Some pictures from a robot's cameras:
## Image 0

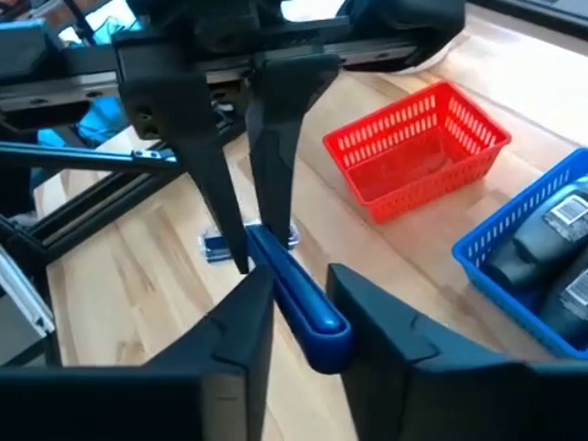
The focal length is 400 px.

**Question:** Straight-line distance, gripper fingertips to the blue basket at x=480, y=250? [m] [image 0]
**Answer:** 0.286 meters

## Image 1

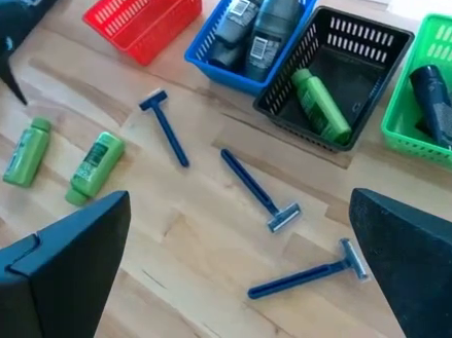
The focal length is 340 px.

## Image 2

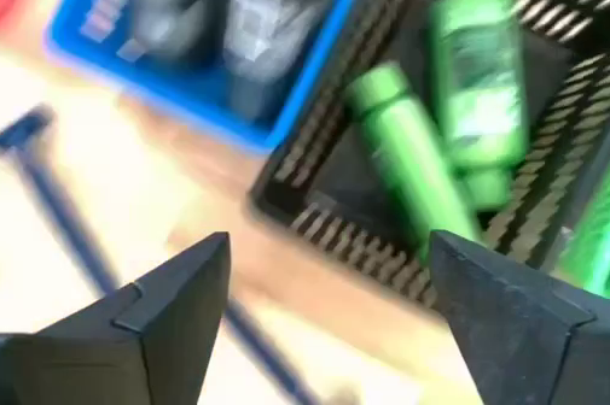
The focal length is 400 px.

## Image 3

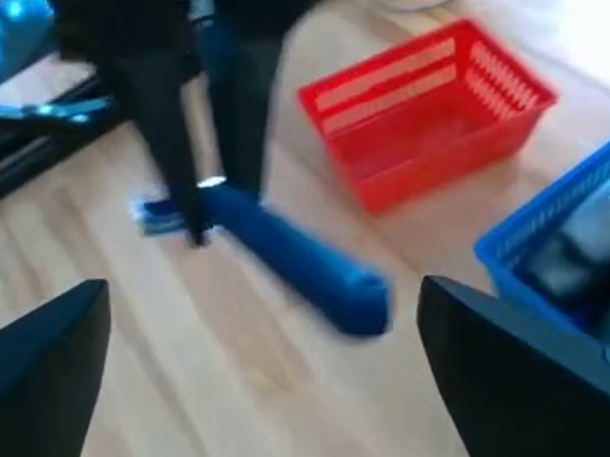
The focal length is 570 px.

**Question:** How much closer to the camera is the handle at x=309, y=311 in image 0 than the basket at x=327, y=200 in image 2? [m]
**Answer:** 0.118 meters

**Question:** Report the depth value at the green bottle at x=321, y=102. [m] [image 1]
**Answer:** 0.360 meters

